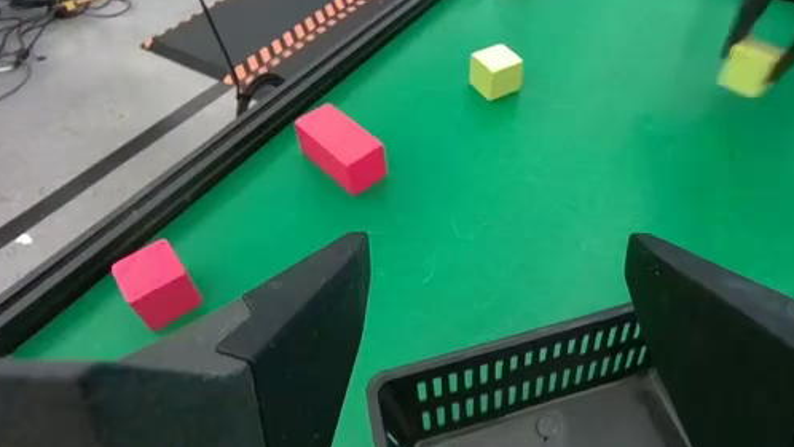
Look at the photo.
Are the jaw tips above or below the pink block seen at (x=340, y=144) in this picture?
below
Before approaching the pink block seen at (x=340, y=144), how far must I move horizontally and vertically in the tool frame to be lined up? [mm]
85 to the left / 44 down
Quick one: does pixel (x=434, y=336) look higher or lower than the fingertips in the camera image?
lower
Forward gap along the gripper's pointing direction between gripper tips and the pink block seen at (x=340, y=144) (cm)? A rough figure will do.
23
